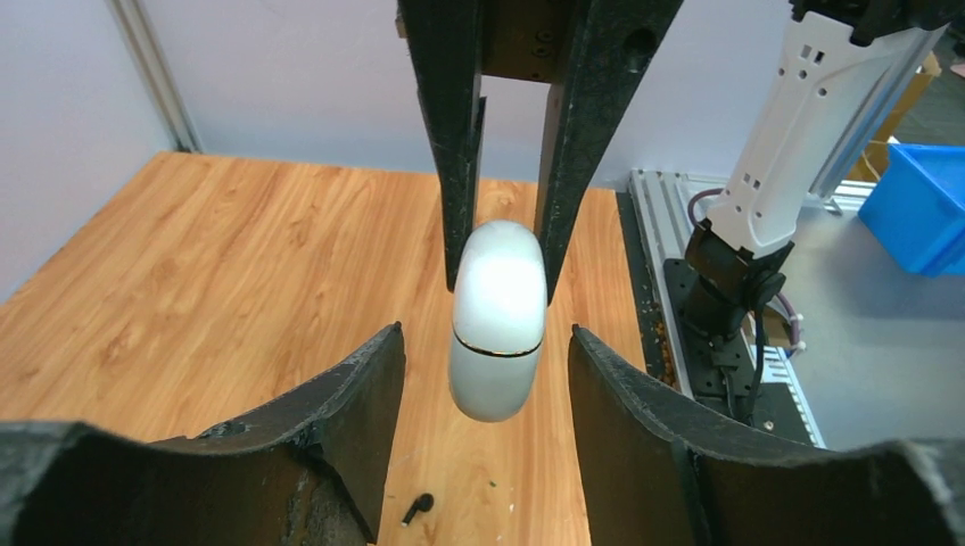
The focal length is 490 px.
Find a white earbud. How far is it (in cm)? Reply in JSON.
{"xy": [501, 281], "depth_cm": 11.5}
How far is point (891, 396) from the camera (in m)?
0.52
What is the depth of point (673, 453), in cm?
6.9
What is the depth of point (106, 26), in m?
0.64
